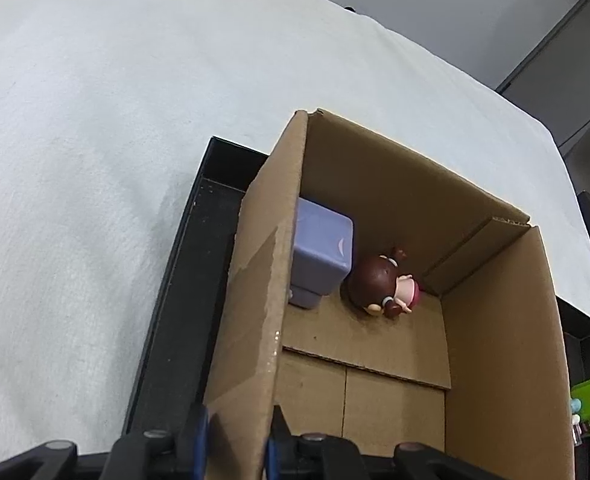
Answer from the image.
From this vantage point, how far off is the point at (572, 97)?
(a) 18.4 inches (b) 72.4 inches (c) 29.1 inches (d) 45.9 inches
d
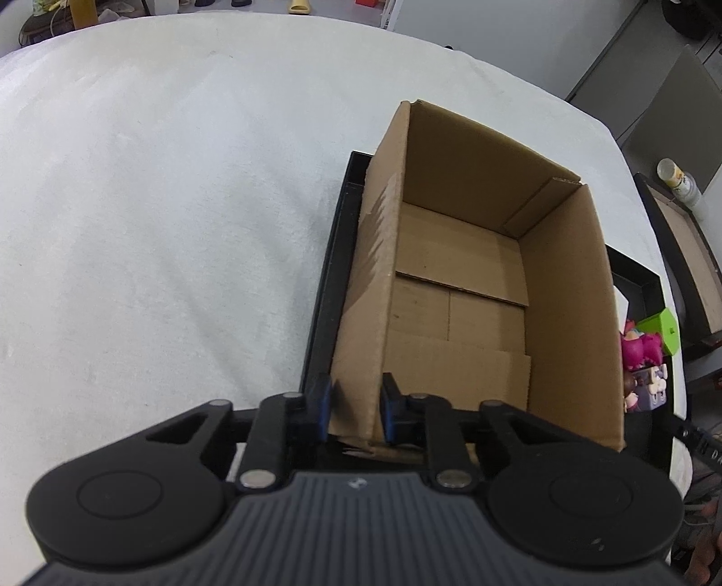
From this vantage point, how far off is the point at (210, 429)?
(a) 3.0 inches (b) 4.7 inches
a
